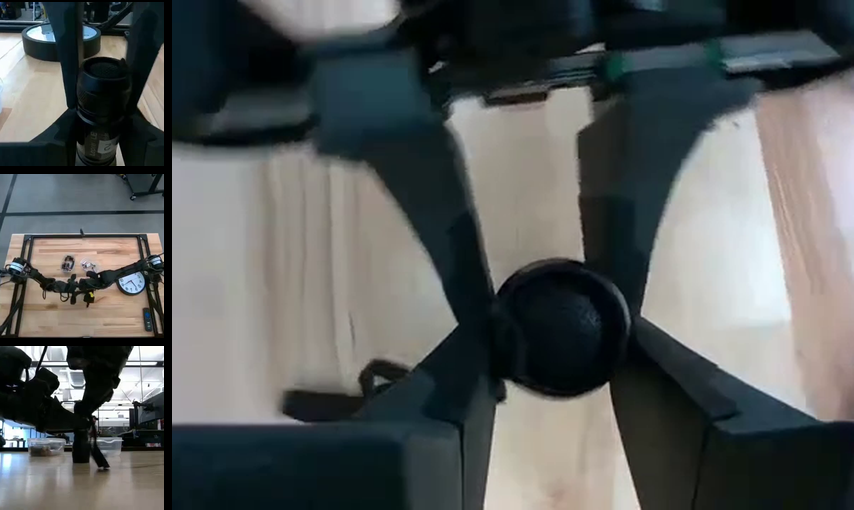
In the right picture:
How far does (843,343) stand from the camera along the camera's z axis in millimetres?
186

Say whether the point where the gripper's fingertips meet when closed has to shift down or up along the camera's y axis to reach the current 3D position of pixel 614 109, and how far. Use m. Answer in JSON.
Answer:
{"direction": "up", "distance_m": 0.054}

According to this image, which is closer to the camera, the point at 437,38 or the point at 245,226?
the point at 437,38

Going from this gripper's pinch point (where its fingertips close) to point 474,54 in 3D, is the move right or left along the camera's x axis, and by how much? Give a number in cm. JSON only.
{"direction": "left", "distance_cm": 2.1}

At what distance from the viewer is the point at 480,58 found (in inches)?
4.27

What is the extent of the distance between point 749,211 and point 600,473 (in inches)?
4.95

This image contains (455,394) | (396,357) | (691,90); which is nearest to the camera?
(455,394)

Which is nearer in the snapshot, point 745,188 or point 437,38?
point 437,38

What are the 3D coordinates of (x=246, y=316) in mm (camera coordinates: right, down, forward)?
(-113, 26, 197)

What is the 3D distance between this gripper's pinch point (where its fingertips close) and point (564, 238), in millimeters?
92

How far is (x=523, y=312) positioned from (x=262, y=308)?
0.155m

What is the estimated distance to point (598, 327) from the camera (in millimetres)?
87

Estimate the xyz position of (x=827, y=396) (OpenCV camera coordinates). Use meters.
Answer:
(0.127, 0.057, 0.183)

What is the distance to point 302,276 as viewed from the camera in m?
0.199

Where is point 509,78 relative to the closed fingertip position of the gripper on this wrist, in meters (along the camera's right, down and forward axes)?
(-0.013, -0.063, 0.007)

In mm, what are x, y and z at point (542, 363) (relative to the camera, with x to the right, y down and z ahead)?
(5, 20, 86)

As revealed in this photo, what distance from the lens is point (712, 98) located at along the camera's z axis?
0.331 feet

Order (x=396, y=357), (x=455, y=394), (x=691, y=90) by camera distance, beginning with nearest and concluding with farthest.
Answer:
(x=455, y=394), (x=691, y=90), (x=396, y=357)

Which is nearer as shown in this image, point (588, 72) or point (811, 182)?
point (588, 72)

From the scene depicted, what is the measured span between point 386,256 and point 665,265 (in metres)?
0.118

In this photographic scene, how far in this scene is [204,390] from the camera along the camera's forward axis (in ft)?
0.632

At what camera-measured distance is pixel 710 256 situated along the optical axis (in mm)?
193

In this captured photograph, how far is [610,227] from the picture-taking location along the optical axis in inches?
4.36

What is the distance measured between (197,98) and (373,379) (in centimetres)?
13.0

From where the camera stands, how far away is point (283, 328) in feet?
0.641

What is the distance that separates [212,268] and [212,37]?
0.473ft

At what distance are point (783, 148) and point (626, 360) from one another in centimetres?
16.1
